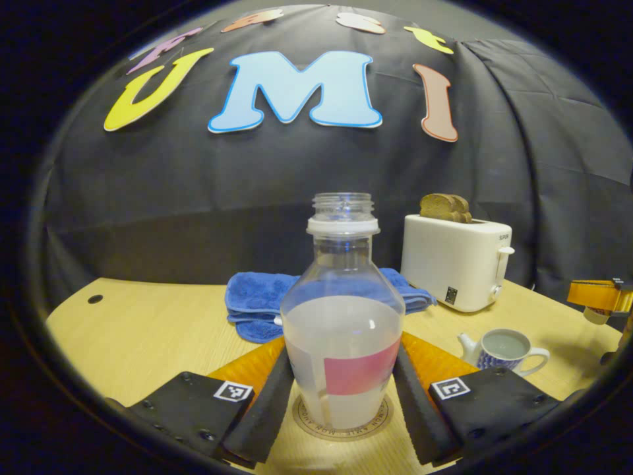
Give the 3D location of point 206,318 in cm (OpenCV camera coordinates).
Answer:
(-20.7, 16.6, 32.2)

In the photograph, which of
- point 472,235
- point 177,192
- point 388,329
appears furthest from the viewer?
point 177,192

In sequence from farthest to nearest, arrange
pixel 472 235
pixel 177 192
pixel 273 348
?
pixel 177 192 → pixel 472 235 → pixel 273 348

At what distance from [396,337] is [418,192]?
0.43 metres

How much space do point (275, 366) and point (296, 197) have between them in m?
0.36

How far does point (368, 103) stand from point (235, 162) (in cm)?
33.2

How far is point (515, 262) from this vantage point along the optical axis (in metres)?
0.46

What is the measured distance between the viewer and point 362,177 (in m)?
0.42

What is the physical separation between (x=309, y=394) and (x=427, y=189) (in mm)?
500

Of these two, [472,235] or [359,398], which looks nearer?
[359,398]

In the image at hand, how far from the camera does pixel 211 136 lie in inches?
14.01

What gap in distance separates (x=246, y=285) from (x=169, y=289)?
0.25m

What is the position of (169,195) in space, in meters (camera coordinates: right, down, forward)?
(-0.322, -0.103, 0.367)

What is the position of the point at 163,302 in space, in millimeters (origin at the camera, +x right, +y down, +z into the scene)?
(-344, 158, 356)

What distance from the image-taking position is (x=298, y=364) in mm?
93

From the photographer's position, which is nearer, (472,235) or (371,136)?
(472,235)

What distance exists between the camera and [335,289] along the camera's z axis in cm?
9.0

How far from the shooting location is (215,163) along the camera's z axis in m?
0.37

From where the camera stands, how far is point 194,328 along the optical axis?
289 millimetres

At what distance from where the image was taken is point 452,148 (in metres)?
0.45

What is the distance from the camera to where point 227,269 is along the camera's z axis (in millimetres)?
438

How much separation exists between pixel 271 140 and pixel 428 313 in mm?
489

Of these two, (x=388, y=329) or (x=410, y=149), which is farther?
(x=410, y=149)
